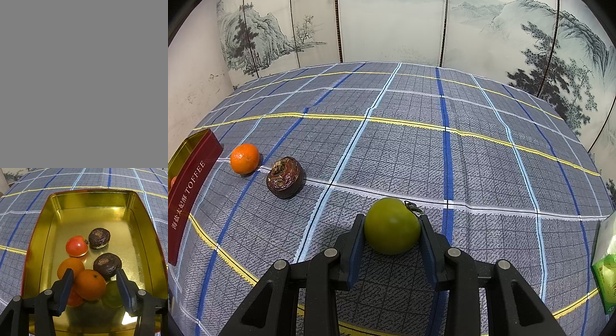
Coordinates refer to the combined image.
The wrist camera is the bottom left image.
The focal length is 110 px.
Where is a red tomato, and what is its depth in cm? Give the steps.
Location: (76, 246)
Endpoints: (71, 237), (81, 256)
Span in pixels = sqrt((81 - 71)^2 + (256 - 237)^2) = 21 px
Actual span ≈ 3.1 cm
Depth = focal length * actual span / span in pixels = 110 * 3.1 / 21 = 16.2 cm
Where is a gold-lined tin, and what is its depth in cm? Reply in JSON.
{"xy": [94, 200], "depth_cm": 21.6}
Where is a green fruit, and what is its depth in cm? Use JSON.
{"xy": [111, 293], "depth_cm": 12.7}
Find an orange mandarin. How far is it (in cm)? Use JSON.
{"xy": [89, 284], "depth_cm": 10.9}
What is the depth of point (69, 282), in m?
0.096
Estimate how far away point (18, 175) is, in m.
0.999
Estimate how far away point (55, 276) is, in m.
0.158
